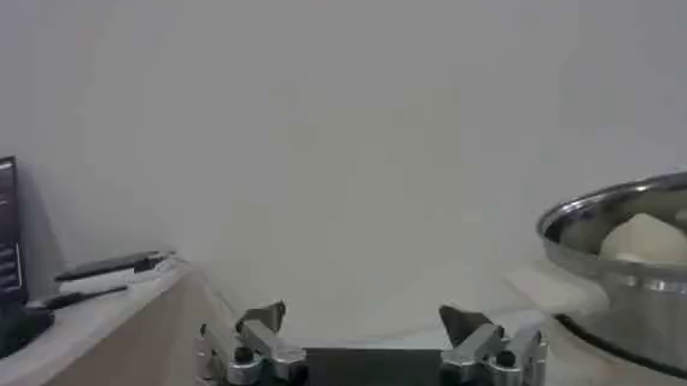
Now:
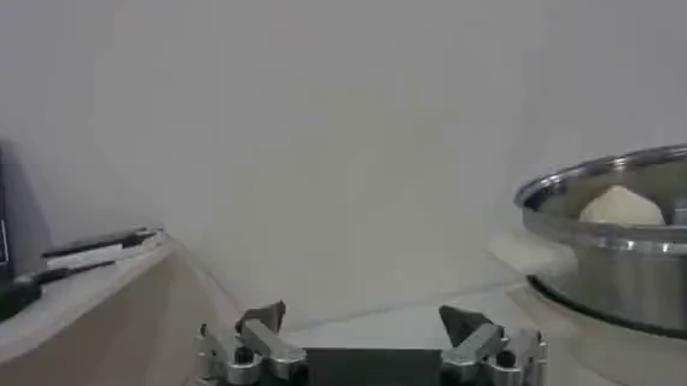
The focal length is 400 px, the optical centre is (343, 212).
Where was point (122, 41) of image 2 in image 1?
[137, 66]
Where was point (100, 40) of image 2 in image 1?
[115, 66]
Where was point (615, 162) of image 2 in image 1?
[639, 187]
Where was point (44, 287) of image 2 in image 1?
[56, 313]
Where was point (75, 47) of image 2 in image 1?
[91, 73]
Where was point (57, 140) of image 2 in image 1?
[72, 164]
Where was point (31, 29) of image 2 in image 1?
[50, 56]
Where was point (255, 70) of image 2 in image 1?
[267, 93]
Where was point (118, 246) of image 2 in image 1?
[131, 270]
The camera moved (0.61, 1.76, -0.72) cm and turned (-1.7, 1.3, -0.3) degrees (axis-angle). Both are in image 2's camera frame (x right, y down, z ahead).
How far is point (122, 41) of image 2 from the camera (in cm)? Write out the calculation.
Match in image 1: (137, 66)
Lens distortion: small
Without the rotation = (137, 66) rotated by (1.7, -1.3, 0.3) degrees = (124, 49)
Shift in y = 49 - 41 = 8 px, too small to triangulate
Depth ≈ 63.7 cm
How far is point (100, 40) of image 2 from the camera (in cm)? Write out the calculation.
Match in image 1: (115, 66)
Lens distortion: small
Without the rotation = (115, 66) rotated by (1.7, -1.3, 0.3) degrees = (101, 49)
Shift in y = 49 - 40 = 9 px, too small to triangulate
Depth ≈ 63.9 cm
